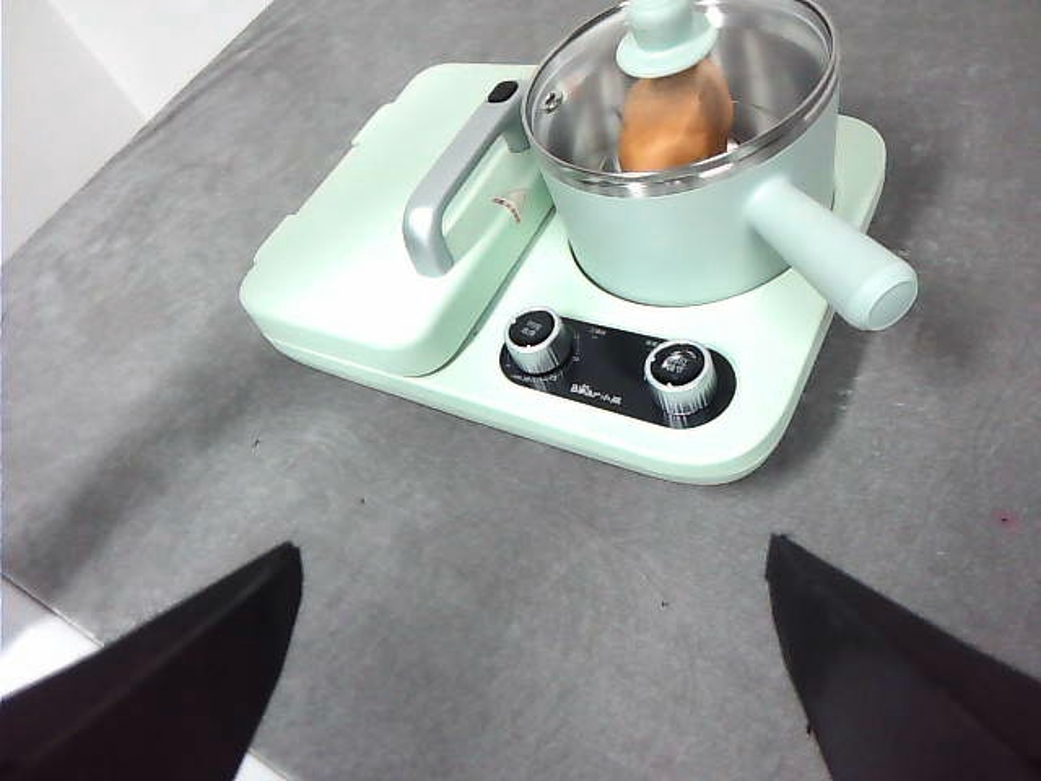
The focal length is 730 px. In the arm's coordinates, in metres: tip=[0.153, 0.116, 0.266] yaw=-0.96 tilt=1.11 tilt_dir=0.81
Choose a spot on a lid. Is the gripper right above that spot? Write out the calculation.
Lid: pixel (775, 52)
Where the gripper would land: below the image
Offset right in the image ≈ 0.089 m
Offset up in the image ≈ 0.317 m
Image right, in the arm's axes = (cos(yaw), sin(yaw)) = (cos(-0.96), sin(-0.96)) = (0.574, -0.819)
Image up, in the arm's axes = (-sin(yaw), cos(yaw)) = (0.819, 0.574)
Move = offset right × image right + offset up × image up = 0.089 × (0.574, -0.819) + 0.317 × (0.819, 0.574) = (0.311, 0.109) m
New position = tip + move = (0.153, 0.116) + (0.311, 0.109) = (0.464, 0.225) m
Distance to move = √(0.311² + 0.109²) = 0.330 m
Lined up (within 0.02 m)? 0.330 ≥ 0.02, so no
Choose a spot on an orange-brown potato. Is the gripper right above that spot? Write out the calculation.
Orange-brown potato: pixel (677, 117)
Where the gripper would land: below the image
Offset right in the image ≈ 0.035 m
Offset up in the image ≈ 0.279 m
Image right, in the arm's axes = (cos(yaw), sin(yaw)) = (cos(-0.96), sin(-0.96)) = (0.574, -0.819)
Image up, in the arm's axes = (-sin(yaw), cos(yaw)) = (0.819, 0.574)
Move = offset right × image right + offset up × image up = 0.035 × (0.574, -0.819) + 0.279 × (0.819, 0.574) = (0.249, 0.131) m
New position = tip + move = (0.153, 0.116) + (0.249, 0.131) = (0.402, 0.247) m
Distance to move = √(0.249² + 0.131²) = 0.281 m
Lined up (within 0.02 m)? 0.281 ≥ 0.02, so no
